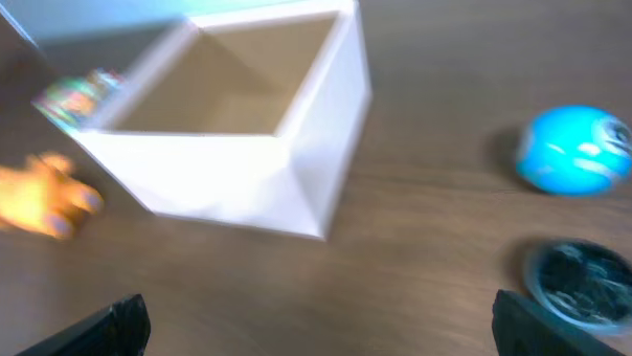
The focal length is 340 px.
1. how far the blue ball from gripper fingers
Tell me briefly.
Something like 206 mm.
